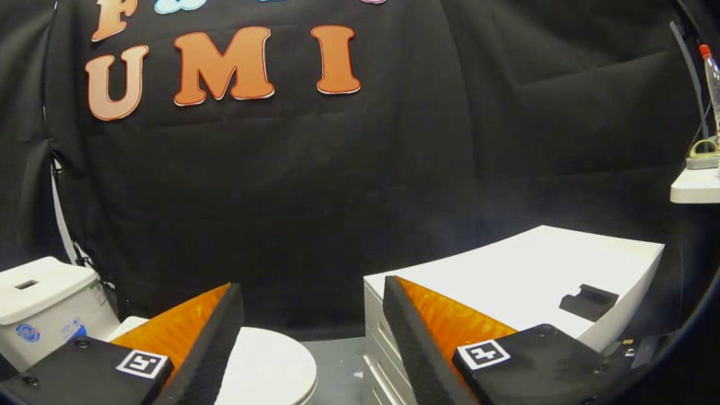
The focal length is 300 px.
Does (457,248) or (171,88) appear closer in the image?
(171,88)

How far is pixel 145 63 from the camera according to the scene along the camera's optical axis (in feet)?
2.862

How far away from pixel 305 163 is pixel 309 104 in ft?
0.873

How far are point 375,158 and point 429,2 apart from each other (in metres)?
0.964

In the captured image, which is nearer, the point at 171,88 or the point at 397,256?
the point at 171,88

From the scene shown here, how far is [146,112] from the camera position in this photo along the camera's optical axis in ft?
3.069

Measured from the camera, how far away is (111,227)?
41.65 inches

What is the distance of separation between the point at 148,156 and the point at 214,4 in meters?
0.834

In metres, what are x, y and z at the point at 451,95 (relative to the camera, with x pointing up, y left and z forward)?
(0.526, -0.429, 1.205)

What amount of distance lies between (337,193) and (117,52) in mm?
1256

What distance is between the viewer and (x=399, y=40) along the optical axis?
110.9cm

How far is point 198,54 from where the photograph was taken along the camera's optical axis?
36.25 inches

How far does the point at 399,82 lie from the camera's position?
1140 mm

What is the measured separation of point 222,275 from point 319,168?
27.38 inches

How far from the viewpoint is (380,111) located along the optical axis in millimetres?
1142

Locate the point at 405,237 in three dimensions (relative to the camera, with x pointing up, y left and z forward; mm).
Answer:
(-180, -200, 1278)

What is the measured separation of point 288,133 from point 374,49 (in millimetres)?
555

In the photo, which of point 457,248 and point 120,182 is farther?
point 457,248

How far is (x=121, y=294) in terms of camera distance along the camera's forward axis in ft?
3.896

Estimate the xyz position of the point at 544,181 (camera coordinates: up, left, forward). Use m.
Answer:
(0.058, -0.756, 1.029)

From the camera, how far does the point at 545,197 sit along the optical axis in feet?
3.400
